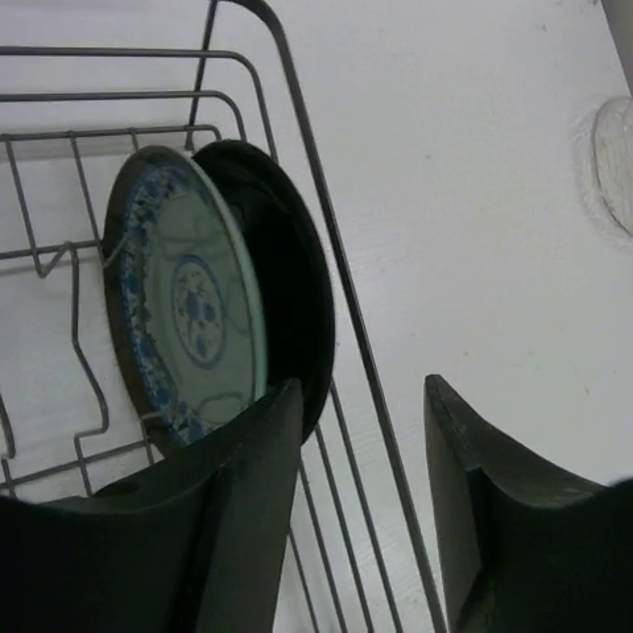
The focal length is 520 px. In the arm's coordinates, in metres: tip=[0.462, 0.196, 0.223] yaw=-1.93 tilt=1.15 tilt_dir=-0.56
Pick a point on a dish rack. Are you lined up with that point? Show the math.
Dish rack: pixel (45, 257)
Where the gripper would land if lowered straight down: (248, 420)
Offset right in the image ≈ -0.116 m
Offset up in the image ≈ 0.086 m
Image right, in the arm's axes = (cos(yaw), sin(yaw)) = (cos(-1.93), sin(-1.93)) = (-0.352, -0.936)
Image up, in the arm's axes = (-sin(yaw), cos(yaw)) = (0.936, -0.352)
Move = offset right × image right + offset up × image up = -0.116 × (-0.352, -0.936) + 0.086 × (0.936, -0.352) = (0.121, 0.078) m
Goal = tip + move = (0.462, 0.196) + (0.121, 0.078) = (0.583, 0.274) m
Length of the move = √(0.121² + 0.078²) = 0.144 m
Lined up (within 0.02 m)? 0.144 ≥ 0.02, so no
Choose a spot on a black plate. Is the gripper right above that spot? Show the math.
Black plate: pixel (268, 207)
Where the gripper would land if lowered straight down: (248, 420)
Offset right in the image ≈ -0.020 m, after correcting for the viewing angle (in raw pixels, the point is right of the landing spot)
Offset up in the image ≈ 0.074 m
Image right, in the arm's axes = (cos(yaw), sin(yaw)) = (cos(-1.93), sin(-1.93)) = (-0.352, -0.936)
Image up, in the arm's axes = (-sin(yaw), cos(yaw)) = (0.936, -0.352)
Move = offset right × image right + offset up × image up = -0.020 × (-0.352, -0.936) + 0.074 × (0.936, -0.352) = (0.076, -0.007) m
Goal = tip + move = (0.462, 0.196) + (0.076, -0.007) = (0.538, 0.189) m
Length of the move = √(0.076² + (-0.007)²) = 0.076 m
Lined up (within 0.02 m)? 0.076 ≥ 0.02, so no
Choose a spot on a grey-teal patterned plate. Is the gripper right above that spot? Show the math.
Grey-teal patterned plate: pixel (183, 297)
Where the gripper would land if lowered straight down: (248, 420)
Offset right in the image ≈ -0.045 m
Offset up in the image ≈ 0.052 m
Image right, in the arm's axes = (cos(yaw), sin(yaw)) = (cos(-1.93), sin(-1.93)) = (-0.352, -0.936)
Image up, in the arm's axes = (-sin(yaw), cos(yaw)) = (0.936, -0.352)
Move = offset right × image right + offset up × image up = -0.045 × (-0.352, -0.936) + 0.052 × (0.936, -0.352) = (0.065, 0.024) m
Goal = tip + move = (0.462, 0.196) + (0.065, 0.024) = (0.527, 0.220) m
Length of the move = √(0.065² + 0.024²) = 0.069 m
Lined up (within 0.02 m)? 0.069 ≥ 0.02, so no
